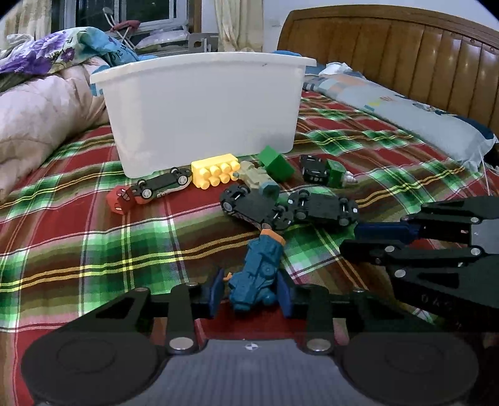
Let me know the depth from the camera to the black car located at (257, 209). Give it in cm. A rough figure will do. Roughly 19cm.
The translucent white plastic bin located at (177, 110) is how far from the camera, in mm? Roughly 225mm.
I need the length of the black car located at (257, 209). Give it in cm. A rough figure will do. Roughly 6cm.
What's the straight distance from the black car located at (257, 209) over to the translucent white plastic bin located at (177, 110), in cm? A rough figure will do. Roughly 14cm.
